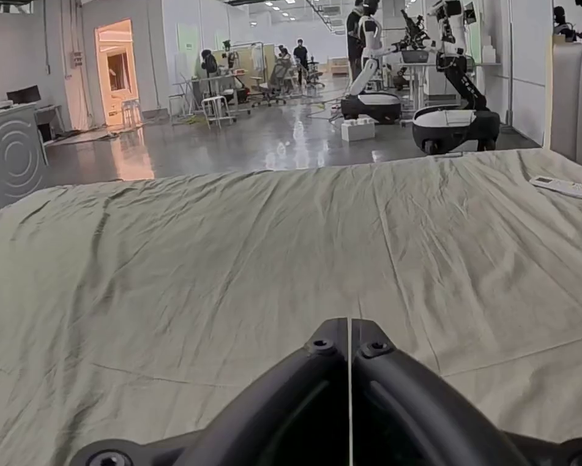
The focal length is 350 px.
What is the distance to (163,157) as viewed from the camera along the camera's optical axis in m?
3.984

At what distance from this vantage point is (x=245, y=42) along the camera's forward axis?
6.592 meters

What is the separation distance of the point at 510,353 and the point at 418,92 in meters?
4.066

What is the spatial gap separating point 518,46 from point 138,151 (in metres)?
4.694

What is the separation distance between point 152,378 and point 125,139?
230.47 inches

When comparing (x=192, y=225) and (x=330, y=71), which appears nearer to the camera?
(x=192, y=225)

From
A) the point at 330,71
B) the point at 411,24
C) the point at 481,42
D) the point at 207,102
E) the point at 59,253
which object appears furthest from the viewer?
the point at 330,71

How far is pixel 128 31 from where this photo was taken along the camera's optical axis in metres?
6.193

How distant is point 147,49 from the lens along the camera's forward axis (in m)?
6.205

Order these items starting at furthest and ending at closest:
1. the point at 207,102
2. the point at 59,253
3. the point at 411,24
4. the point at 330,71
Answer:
the point at 330,71 → the point at 207,102 → the point at 411,24 → the point at 59,253

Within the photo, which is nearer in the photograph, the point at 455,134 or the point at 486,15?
the point at 455,134

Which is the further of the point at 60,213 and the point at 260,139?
the point at 260,139

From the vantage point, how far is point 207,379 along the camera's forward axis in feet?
1.230

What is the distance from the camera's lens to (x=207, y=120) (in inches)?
206.02

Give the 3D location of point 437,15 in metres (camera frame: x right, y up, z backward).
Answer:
(1.093, 1.660, -2.126)

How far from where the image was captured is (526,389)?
0.277 meters

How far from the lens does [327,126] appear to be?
4186 millimetres

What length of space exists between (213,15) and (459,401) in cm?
819.7

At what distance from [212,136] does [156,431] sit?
4662 millimetres

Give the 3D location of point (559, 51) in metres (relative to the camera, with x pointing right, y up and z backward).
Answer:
(0.777, 0.512, -0.705)

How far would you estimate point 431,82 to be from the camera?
12.966 feet

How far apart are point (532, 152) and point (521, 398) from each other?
2.943 feet

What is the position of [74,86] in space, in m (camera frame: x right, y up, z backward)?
(-4.828, 2.869, -6.236)
